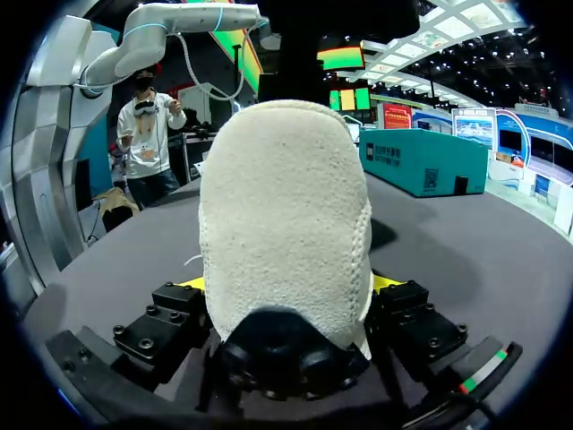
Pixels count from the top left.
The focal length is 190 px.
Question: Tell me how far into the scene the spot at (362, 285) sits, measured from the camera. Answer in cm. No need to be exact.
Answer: 6 centimetres

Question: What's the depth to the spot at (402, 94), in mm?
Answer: 5664 millimetres

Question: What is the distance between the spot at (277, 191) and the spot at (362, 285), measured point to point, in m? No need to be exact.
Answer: 0.05 metres

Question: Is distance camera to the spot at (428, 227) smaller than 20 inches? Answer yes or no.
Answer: yes

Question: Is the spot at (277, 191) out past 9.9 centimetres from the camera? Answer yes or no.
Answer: no

